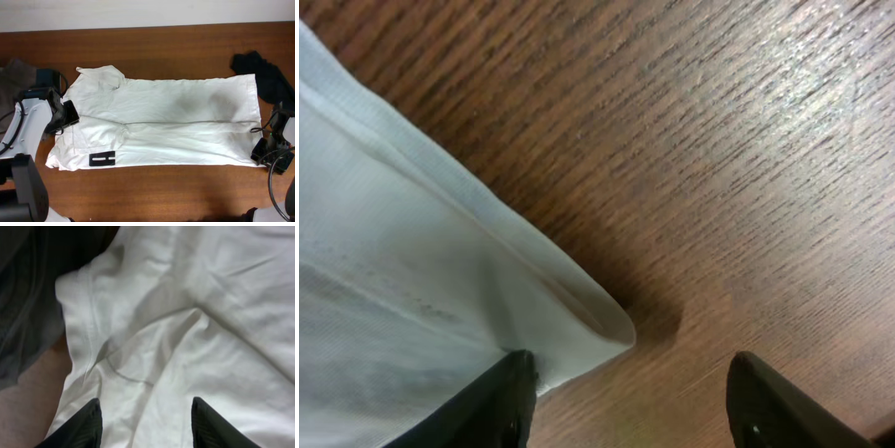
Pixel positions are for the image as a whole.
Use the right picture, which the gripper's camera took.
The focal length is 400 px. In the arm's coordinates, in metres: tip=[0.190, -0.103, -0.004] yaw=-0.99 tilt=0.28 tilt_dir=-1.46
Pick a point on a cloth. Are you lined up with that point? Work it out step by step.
Cloth: pixel (596, 326)
Spot straight below the gripper: (622, 350)
Error right in the picture ≈ -0.006 m
Error up in the picture ≈ 0.009 m
Picture right, in the arm's axes = (cos(yaw), sin(yaw)) = (cos(-0.99), sin(-0.99)) = (0.549, -0.836)
Picture up, in the arm's axes = (-sin(yaw), cos(yaw)) = (0.836, 0.549)
Move = error right × picture right + error up × picture up = -0.006 × (0.549, -0.836) + 0.009 × (0.836, 0.549) = (0.004, 0.010) m
Target = tip + move = (0.190, -0.103) + (0.004, 0.010) = (0.194, -0.093) m
Distance to move = √(0.004² + 0.010²) = 0.011 m
Lined up (within 0.02 m)? 0.011 < 0.02, so yes
